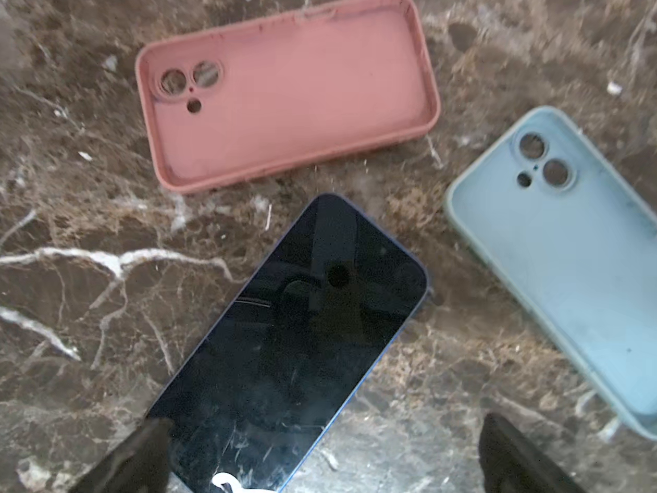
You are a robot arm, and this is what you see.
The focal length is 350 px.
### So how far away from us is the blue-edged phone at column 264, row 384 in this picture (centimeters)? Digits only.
17.4

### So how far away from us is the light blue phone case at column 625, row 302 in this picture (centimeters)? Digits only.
17.6

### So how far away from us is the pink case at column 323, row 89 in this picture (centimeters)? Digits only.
18.9

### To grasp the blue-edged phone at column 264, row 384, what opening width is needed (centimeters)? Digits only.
7.4

